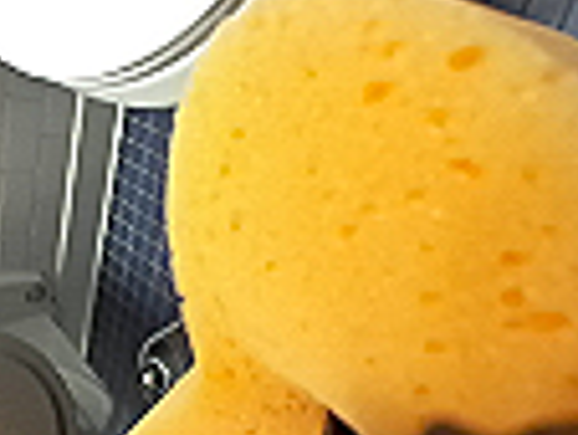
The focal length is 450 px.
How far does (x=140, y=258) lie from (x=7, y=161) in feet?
1.196

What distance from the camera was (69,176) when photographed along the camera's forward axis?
1.086 meters

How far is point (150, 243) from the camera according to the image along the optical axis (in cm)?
111.3

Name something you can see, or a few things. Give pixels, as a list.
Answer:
- sponge (447,212)

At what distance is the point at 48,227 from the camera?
43.19 inches

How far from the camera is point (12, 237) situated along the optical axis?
3.400 ft

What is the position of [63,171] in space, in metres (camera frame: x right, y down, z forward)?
(-0.534, -0.110, 1.071)

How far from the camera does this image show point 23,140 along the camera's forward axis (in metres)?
0.969

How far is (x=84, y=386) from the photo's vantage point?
0.971 metres

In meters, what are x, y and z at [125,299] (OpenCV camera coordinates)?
(-0.436, 0.219, 1.205)

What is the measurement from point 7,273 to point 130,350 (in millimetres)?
361

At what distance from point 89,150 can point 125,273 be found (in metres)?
0.328

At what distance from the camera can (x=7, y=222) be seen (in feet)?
3.326

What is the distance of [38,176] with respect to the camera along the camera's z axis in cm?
102.8

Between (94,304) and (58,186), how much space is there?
0.387 m
